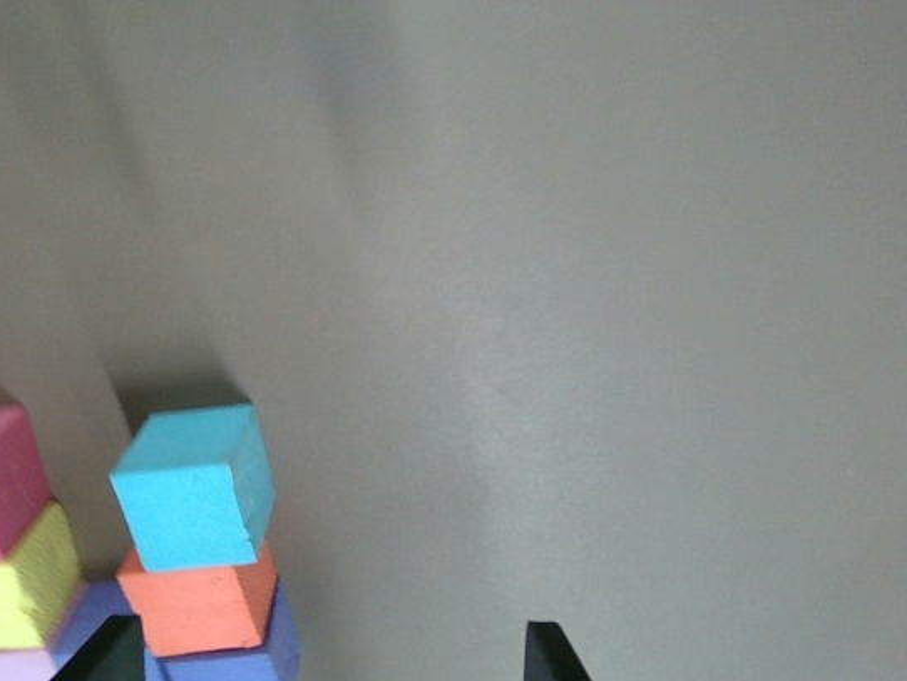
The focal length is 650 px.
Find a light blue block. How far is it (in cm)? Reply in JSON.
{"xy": [191, 481], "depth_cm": 30.3}
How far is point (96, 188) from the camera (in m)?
0.303
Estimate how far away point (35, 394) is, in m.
0.351
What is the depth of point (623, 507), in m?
0.382
